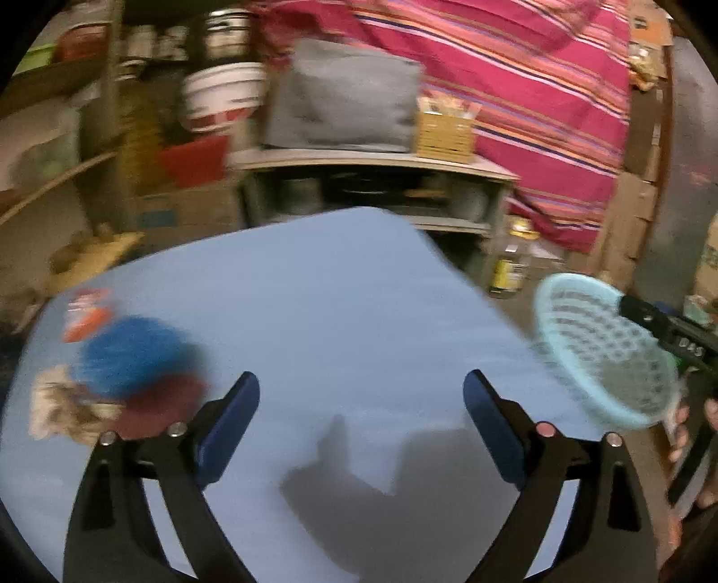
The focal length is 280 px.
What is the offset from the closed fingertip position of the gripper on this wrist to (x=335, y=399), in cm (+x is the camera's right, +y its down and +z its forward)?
(-1.9, 4.7, 7.4)

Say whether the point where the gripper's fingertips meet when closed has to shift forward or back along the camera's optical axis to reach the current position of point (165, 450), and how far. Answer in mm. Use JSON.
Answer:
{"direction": "back", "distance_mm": 76}

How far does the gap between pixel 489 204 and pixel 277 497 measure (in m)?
0.868

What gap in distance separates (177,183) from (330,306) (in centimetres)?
67.7

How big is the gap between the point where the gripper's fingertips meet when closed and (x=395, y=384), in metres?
0.098

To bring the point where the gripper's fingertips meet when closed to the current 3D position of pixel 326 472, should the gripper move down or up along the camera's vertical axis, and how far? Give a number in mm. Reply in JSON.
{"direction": "down", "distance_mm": 86}

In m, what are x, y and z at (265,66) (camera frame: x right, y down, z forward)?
(-0.347, -0.832, 0.705)

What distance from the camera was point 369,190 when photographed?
0.782 meters

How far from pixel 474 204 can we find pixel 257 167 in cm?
64.6

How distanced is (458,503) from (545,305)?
226 millimetres

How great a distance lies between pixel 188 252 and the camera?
375 mm

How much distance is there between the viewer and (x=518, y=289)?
116.1 cm

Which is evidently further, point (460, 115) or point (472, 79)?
point (472, 79)

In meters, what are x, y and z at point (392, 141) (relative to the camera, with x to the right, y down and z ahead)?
(0.092, -0.433, 0.699)

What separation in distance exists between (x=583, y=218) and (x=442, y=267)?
54.66 inches

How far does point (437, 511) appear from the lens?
0.133 metres

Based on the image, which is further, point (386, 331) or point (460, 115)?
point (460, 115)

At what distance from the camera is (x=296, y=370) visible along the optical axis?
0.226 metres

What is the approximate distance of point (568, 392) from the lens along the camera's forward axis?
19.1 centimetres

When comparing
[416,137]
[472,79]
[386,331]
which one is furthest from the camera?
[472,79]

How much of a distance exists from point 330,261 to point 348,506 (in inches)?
11.19

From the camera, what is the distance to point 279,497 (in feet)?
0.461

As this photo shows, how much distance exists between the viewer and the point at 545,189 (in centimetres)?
101.0

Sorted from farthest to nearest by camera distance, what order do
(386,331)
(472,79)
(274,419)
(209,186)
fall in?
(472,79)
(209,186)
(386,331)
(274,419)

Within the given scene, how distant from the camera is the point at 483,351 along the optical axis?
23.8cm

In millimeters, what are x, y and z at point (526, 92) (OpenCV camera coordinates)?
(677, -825, 747)

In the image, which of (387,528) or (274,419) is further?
(274,419)
